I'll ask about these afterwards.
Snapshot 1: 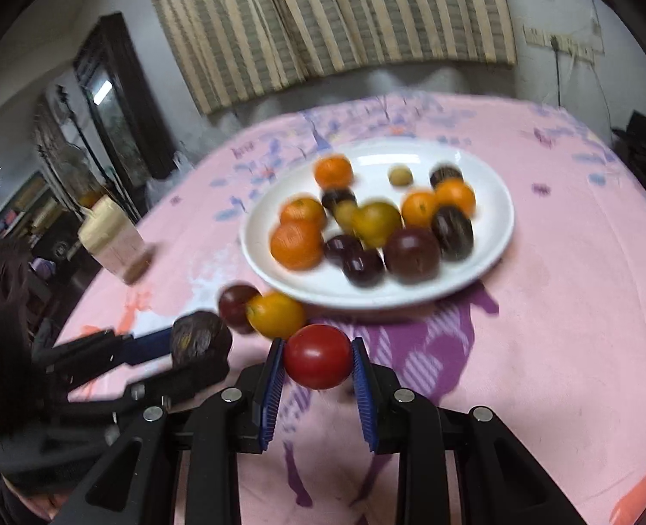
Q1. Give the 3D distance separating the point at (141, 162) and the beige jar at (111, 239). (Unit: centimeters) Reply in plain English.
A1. roughly 146.7 cm

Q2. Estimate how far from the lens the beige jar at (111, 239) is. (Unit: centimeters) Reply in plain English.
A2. Depth: 27.6 cm.

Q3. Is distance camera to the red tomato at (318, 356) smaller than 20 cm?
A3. yes

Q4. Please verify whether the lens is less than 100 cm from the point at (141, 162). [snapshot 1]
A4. no

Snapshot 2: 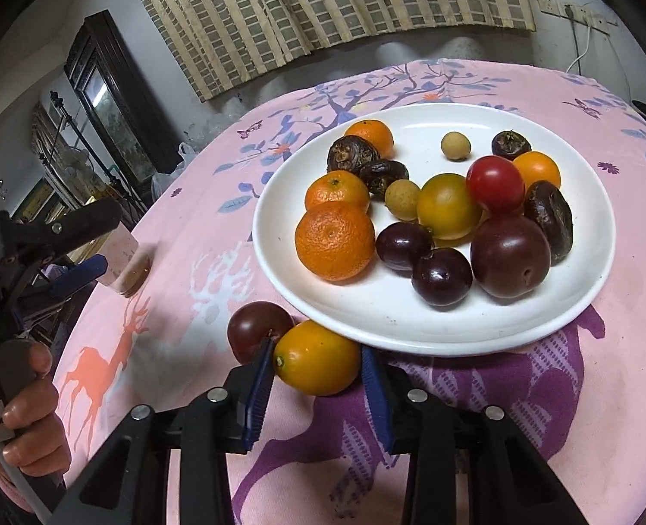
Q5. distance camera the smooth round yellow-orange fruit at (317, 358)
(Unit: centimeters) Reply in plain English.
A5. Maybe 10.5 cm.

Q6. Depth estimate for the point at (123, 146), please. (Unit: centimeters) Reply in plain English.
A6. The point at (123, 146) sits about 122.6 cm away.

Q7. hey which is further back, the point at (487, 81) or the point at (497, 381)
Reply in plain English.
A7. The point at (487, 81) lies farther out.

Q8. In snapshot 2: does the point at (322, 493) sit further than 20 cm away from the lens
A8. no

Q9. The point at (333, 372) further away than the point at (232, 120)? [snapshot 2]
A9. no

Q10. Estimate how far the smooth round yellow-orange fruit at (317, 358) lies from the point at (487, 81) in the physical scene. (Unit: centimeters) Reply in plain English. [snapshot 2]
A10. Somewhere around 49.8 cm.

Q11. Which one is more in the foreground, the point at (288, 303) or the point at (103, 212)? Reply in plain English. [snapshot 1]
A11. Going with the point at (288, 303).

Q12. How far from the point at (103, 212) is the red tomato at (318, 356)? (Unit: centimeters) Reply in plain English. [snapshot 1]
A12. Somewhere around 36.2 cm.

